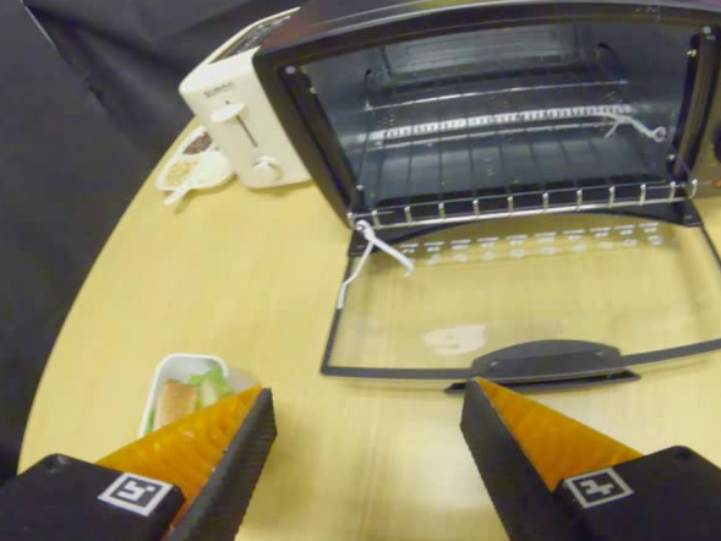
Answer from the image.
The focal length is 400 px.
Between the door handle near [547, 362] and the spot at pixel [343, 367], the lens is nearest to the door handle near [547, 362].
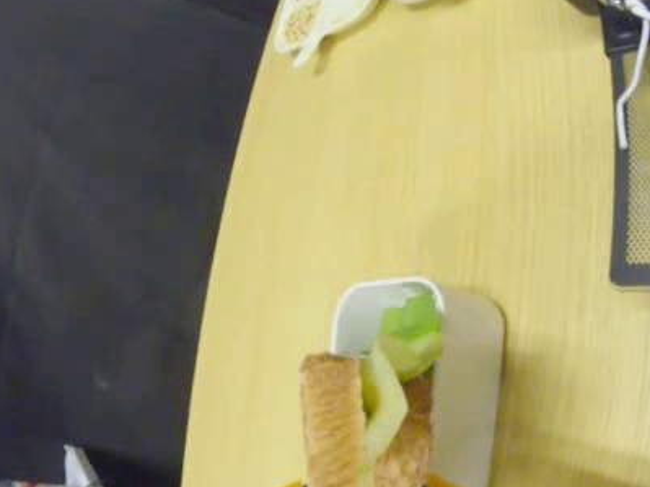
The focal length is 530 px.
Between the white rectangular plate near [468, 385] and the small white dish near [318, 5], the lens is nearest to the white rectangular plate.
